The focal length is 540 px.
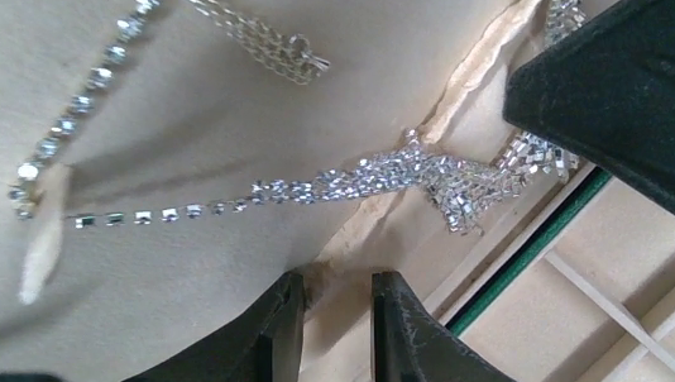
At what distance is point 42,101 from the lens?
2.70 inches

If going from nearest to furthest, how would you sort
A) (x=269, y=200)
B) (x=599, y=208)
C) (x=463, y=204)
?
(x=269, y=200)
(x=463, y=204)
(x=599, y=208)

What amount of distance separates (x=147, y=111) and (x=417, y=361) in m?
0.055

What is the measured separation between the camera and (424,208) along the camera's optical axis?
0.459 ft

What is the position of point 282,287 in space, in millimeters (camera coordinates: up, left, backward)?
(-23, 13, -128)

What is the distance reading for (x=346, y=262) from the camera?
13.9cm

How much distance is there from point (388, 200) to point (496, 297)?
0.064m

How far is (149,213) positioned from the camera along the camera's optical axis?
93 millimetres

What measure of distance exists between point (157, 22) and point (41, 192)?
0.029 meters

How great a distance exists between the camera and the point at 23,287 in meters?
0.087

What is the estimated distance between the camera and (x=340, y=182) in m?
0.119

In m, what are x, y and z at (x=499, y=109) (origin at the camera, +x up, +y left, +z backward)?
(0.020, -0.040, -0.130)

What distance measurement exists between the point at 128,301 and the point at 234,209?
26mm

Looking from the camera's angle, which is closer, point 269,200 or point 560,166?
point 269,200

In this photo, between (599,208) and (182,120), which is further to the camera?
(599,208)

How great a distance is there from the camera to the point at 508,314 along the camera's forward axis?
175 mm

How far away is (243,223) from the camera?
11.1 cm

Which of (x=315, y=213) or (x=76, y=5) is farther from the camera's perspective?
(x=315, y=213)

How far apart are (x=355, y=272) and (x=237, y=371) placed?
0.217 ft

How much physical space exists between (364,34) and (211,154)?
0.034 m

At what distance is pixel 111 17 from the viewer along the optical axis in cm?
6.7

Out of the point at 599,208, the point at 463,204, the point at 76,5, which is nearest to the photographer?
the point at 76,5

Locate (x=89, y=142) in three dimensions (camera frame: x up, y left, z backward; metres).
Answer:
(0.007, 0.034, -0.076)
